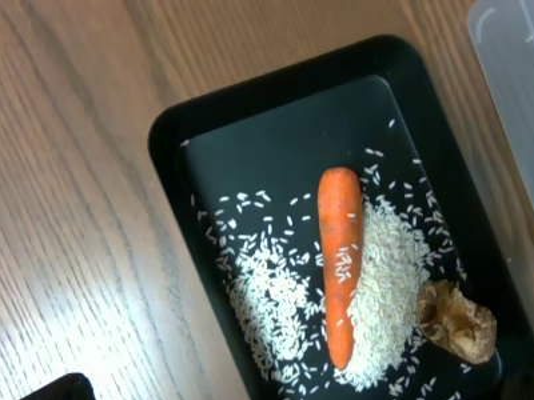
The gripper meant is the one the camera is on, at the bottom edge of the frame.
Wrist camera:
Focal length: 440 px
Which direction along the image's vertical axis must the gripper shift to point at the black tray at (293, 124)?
up
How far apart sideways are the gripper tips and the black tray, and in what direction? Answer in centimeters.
left 0.6 cm
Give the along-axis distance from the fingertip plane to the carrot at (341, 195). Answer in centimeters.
20.0 cm
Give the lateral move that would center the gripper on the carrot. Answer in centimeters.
right 2.7 cm
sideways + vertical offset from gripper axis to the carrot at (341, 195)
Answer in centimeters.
right 2.7 cm, then down 2.7 cm
